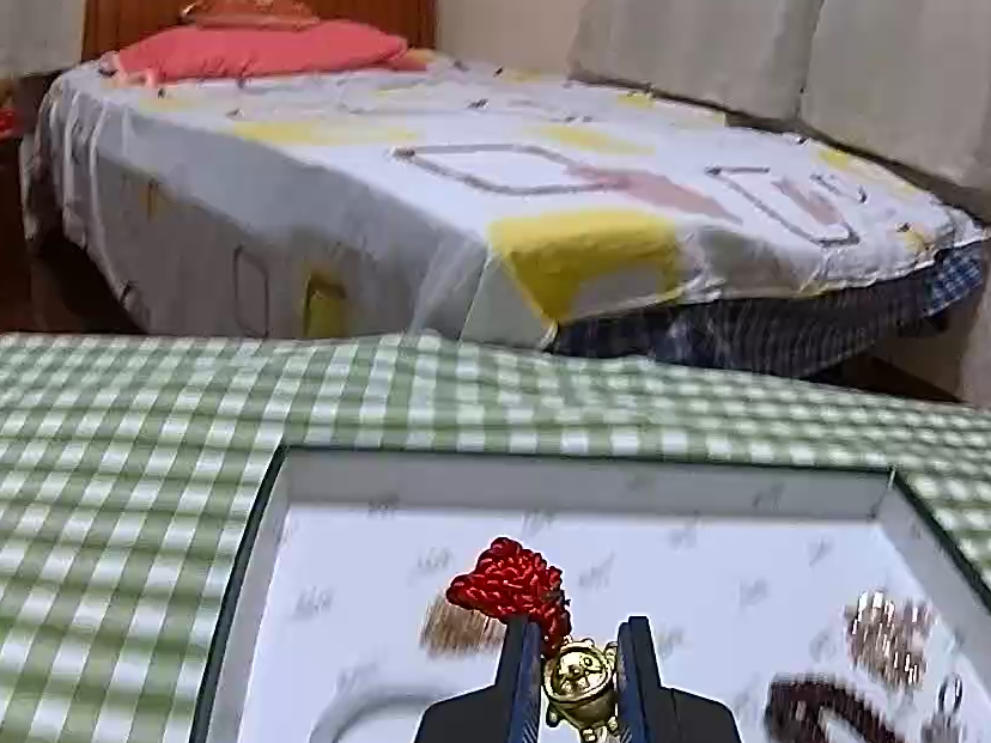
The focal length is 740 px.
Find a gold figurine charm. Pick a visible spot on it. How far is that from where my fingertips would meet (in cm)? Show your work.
Where the fingertips would meet: pixel (578, 651), depth: about 13.1 cm
Gold figurine charm: pixel (576, 682), depth: about 13.0 cm
Forward = object depth - fingertip depth = 13.0 - 13.1 = -0.1 cm
Right of the fingertips: about 0.0 cm
Down from the fingertips: about 0.6 cm
Straight-line distance = sqrt(forward^2 + right^2 + down^2) = sqrt((-0.1)^2 + 0.0^2 + 0.6^2) = 0.6 cm
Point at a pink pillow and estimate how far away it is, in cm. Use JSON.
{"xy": [329, 46], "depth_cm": 182.8}
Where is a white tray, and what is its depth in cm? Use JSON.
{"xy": [742, 564], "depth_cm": 35.8}
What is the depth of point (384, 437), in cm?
40.4
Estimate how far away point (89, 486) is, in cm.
32.6
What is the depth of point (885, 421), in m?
0.58
